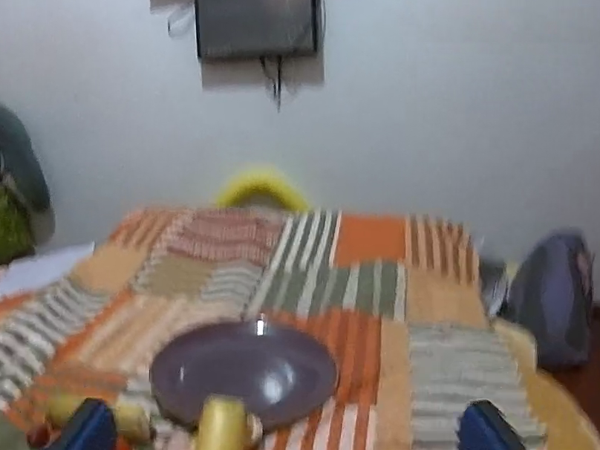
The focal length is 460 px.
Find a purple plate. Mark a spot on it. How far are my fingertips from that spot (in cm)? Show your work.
Where the fingertips would meet: pixel (288, 412), depth ≈ 12.9 cm
Purple plate: pixel (245, 379), depth ≈ 47.4 cm
Ahead = object depth - fingertip depth = 47.4 - 12.9 = 34.5 cm
Right of the fingertips ≈ -4.2 cm
Down from the fingertips ≈ 6.1 cm
Straight-line distance = √(ahead² + right² + down²) = √(34.5² + (-4.2)² + 6.1²) = 35.3 cm
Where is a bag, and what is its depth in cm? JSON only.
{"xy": [559, 307], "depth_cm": 129.3}
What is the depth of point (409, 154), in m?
1.458
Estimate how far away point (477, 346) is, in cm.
50.9
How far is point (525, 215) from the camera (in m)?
1.477
